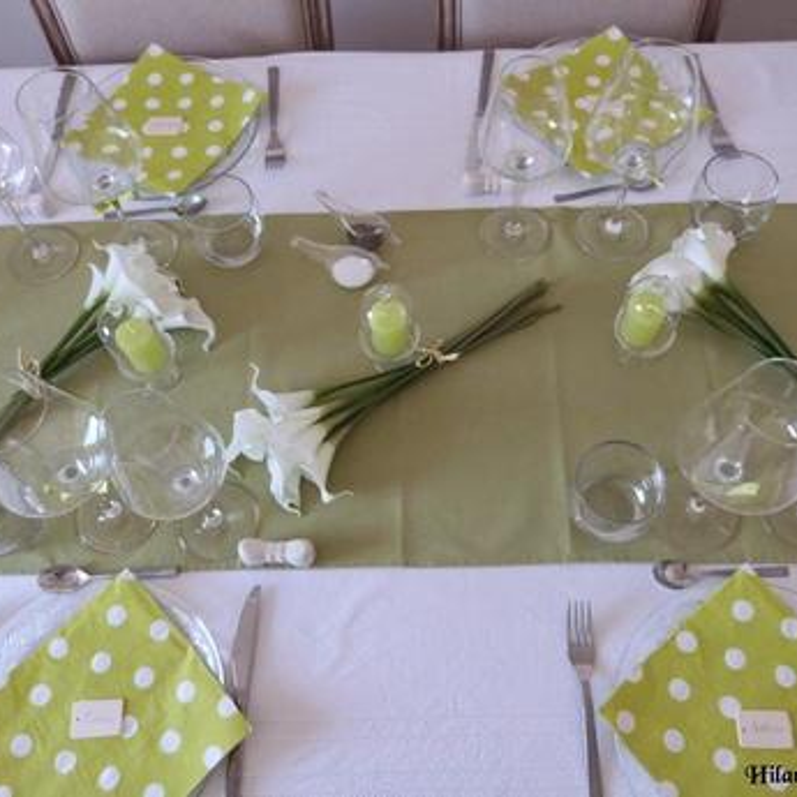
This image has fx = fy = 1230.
Which has more distance from the camera: the glass plate at pixel (19, 650) or the wine glass at pixel (638, 139)? Use a full sentence.
Answer: Measured from the camera, the farther of the wine glass at pixel (638, 139) and the glass plate at pixel (19, 650) is the wine glass.
Which item takes up more length in the real world, the wine glass at pixel (638, 139) or the floral arrangement at pixel (347, 403)? Use a full sentence.
Answer: Taking the wine glass at pixel (638, 139) and the floral arrangement at pixel (347, 403) at their real sizes, the bigger is the floral arrangement.
At what distance from the camera does the silver cutlery at pixel (241, 675) appear? A rough figure will do. Use a full sentence.
Answer: The z-distance from the camera to the silver cutlery at pixel (241, 675) is 1064 millimeters.
With the gripper opened to 10 millimeters, will the silver cutlery at pixel (241, 675) fit between the fingers?
Answer: No.
the wine glass at pixel (638, 139) how wide
A rough figure will do. Use a full sentence.
Answer: The span of the wine glass at pixel (638, 139) from edge to edge is 107 millimeters.
Let me check the distance from the floral arrangement at pixel (347, 403) to the green polka dot napkin at pixel (747, 680). A rough figure will do. Use a full sentence.
Answer: Measured point to point, the floral arrangement at pixel (347, 403) and the green polka dot napkin at pixel (747, 680) are 435 millimeters apart.
